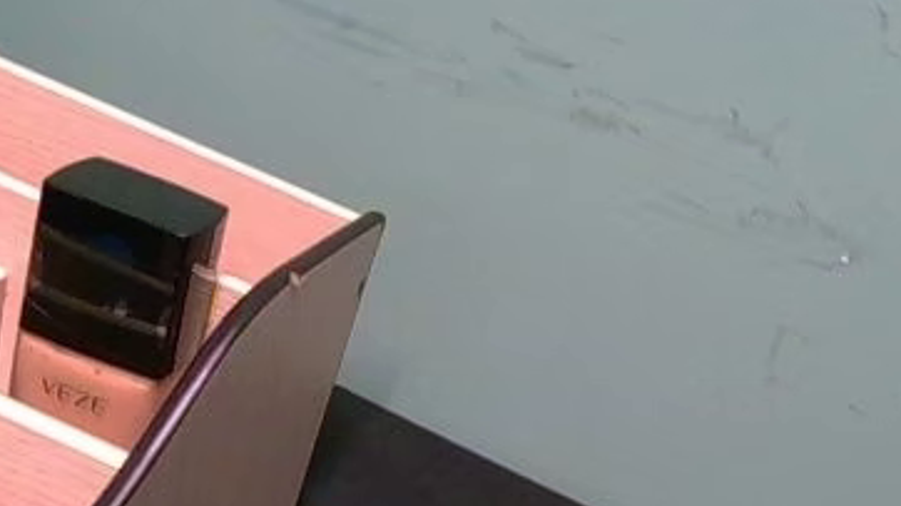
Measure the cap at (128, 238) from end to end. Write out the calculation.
True size ~ 4.6 cm
Opposite edges: (89, 357), (150, 175)
Apparent size = sqrt((150 - 89)**2 + (357 - 175)**2) = 192 px
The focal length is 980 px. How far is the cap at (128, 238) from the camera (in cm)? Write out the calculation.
Distance from the camera = focal length * true size / apparent size = 980 * 4.6 / 192 = 23.5 cm
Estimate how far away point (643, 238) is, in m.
0.43
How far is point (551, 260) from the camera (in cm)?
44.6
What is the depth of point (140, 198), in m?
0.23
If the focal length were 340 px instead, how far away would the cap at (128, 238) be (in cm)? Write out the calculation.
Distance from the camera = focal length * true size / apparent size = 340 * 4.6 / 192 = 8.1 cm
